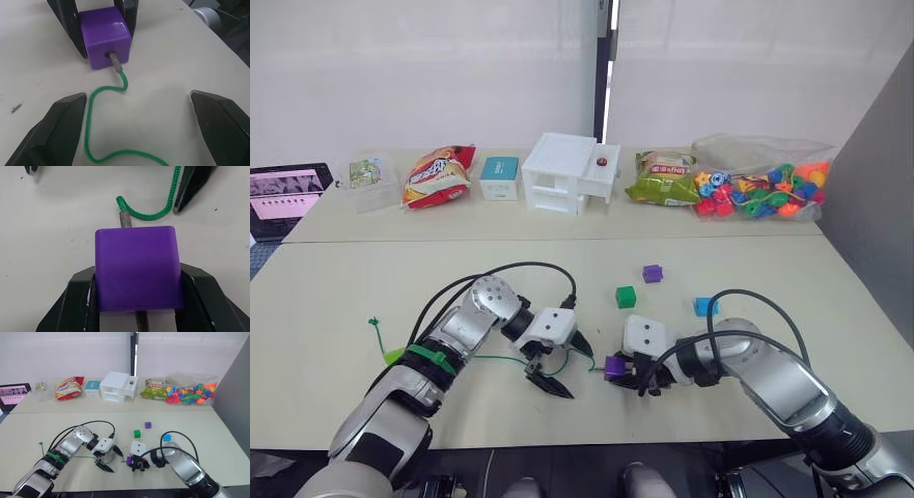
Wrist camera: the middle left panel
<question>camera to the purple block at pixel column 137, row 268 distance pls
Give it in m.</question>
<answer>0.080m</answer>
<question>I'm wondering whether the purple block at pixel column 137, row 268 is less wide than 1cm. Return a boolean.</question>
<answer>false</answer>
